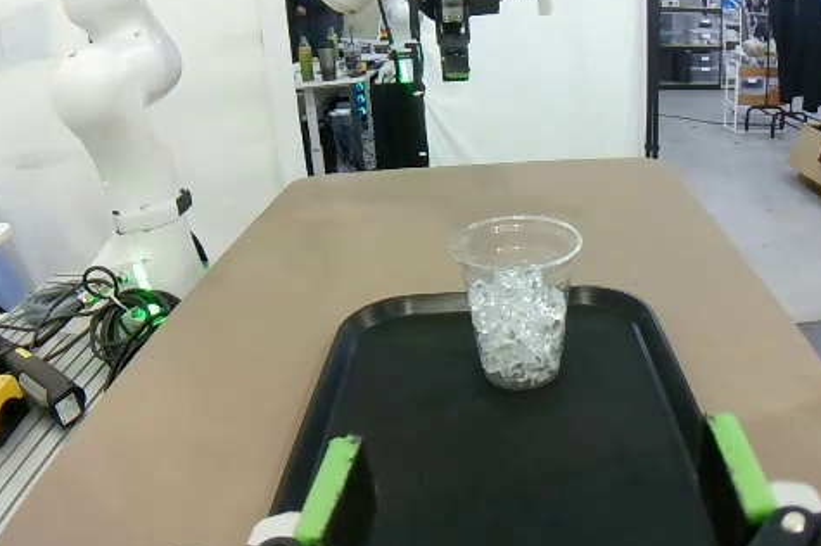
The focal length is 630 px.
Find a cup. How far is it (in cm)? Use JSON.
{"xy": [514, 270], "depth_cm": 38.5}
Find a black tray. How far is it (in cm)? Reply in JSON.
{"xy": [541, 508], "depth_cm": 32.2}
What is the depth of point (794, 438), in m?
0.34
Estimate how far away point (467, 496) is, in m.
0.34
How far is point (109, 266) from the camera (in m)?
0.79
